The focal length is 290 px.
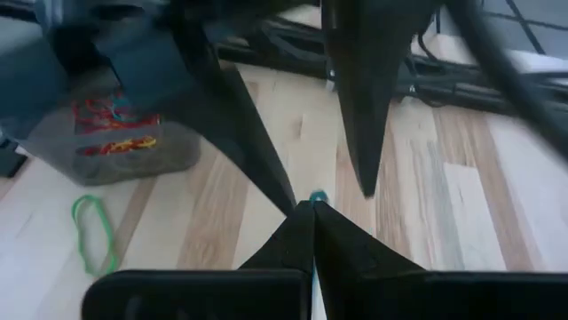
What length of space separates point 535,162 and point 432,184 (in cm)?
16.3

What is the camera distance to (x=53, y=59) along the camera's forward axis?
8.5cm

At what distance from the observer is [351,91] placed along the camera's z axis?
0.103 meters

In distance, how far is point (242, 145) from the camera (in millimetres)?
109

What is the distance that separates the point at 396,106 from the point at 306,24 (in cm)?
19.3

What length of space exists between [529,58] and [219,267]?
611 millimetres

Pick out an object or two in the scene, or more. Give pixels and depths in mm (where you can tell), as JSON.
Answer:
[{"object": "bin", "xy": [182, 152], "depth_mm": 267}, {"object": "green band", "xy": [90, 233]}]

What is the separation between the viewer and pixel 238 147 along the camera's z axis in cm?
10.9

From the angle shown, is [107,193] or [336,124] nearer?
[107,193]

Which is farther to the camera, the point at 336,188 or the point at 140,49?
the point at 336,188

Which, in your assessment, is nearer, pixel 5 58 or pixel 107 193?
pixel 5 58

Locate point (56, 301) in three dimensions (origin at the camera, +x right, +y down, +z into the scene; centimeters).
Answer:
(-17.5, 10.7, 21.7)

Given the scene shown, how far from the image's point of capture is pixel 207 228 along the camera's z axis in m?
0.264

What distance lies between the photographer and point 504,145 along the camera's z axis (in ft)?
1.235

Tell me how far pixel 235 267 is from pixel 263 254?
20.0cm

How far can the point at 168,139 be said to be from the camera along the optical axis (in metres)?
0.242

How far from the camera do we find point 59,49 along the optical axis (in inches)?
3.38

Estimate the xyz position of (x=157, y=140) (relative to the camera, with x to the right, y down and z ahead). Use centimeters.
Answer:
(-10.7, -1.7, 23.9)
